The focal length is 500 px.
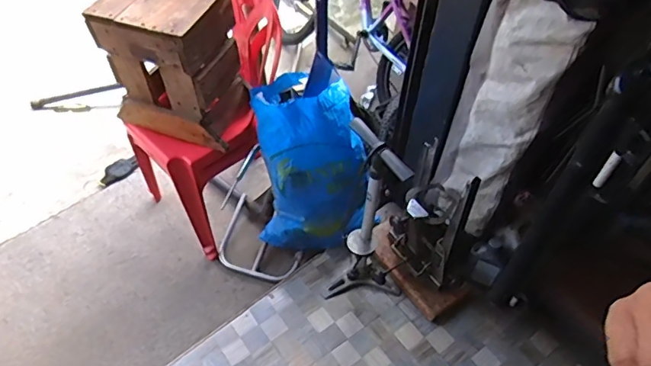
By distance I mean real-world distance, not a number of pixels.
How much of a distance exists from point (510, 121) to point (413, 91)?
358mm

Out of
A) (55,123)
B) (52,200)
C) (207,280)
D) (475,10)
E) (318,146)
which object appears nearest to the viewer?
(475,10)

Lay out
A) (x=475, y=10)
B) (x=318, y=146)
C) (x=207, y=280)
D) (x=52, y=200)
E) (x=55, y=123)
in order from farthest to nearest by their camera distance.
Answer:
(x=55, y=123) > (x=52, y=200) > (x=207, y=280) > (x=318, y=146) > (x=475, y=10)

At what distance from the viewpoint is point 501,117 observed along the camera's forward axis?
123.5cm

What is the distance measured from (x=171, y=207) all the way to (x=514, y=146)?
51.14 inches

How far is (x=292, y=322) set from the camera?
1.53m

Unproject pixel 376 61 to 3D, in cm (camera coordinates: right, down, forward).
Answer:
(24.0, -57.5, 236.7)

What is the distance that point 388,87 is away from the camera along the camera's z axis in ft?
7.54

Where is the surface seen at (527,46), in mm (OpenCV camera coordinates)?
(434, -295, 1078)

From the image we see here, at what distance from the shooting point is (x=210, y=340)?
1.50m

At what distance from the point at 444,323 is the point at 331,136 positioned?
0.68 m

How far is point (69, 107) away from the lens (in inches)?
90.87

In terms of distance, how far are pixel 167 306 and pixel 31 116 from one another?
121.2 centimetres

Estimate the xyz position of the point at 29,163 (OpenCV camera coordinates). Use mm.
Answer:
(-1216, -80, 2055)

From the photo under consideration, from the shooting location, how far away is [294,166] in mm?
1474

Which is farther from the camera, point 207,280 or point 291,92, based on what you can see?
point 207,280

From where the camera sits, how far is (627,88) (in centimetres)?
83.6

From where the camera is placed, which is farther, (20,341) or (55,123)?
(55,123)

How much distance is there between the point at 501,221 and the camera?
152.1cm

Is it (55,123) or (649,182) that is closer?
(649,182)

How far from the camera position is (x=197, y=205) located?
1.60 meters

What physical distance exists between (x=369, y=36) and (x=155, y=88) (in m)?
1.23

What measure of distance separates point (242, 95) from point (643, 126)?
109.9cm
